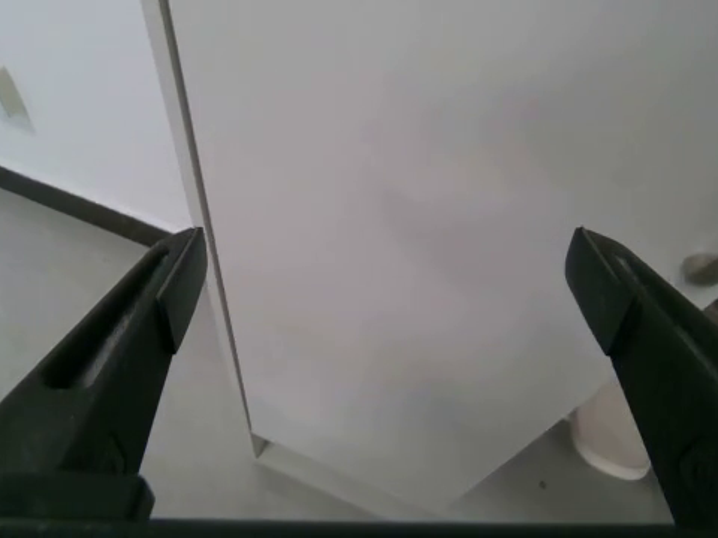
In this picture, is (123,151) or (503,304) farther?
(123,151)

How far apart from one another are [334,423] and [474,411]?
17.1cm

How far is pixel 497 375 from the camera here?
29.9cm

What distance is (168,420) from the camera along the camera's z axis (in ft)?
2.462

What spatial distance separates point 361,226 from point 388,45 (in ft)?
0.305

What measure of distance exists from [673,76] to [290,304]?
0.240 metres

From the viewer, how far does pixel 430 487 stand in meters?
0.508

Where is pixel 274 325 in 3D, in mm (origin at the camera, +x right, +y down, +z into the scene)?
(-62, 41, 354)

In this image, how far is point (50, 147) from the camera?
0.813m

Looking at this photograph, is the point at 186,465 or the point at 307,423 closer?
the point at 307,423

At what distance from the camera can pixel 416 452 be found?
441 mm

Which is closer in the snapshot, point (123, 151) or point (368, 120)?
point (368, 120)

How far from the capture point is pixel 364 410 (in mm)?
416

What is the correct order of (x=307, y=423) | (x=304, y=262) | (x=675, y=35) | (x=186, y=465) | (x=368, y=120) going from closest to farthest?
(x=675, y=35), (x=368, y=120), (x=304, y=262), (x=307, y=423), (x=186, y=465)

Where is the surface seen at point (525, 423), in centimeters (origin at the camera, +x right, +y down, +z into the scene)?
(11.2, 10.5, 33.1)

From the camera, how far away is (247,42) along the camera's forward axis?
0.188 metres

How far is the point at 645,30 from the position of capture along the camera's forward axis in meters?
0.141

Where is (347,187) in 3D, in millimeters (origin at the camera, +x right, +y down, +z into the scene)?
(-6, -38, 227)

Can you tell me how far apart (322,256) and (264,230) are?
0.036m

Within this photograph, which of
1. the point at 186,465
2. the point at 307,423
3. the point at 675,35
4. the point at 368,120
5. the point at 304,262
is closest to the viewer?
the point at 675,35

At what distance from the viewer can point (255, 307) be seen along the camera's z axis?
0.345 m

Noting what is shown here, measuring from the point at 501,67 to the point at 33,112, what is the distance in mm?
841

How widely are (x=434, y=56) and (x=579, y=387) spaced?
0.205 m
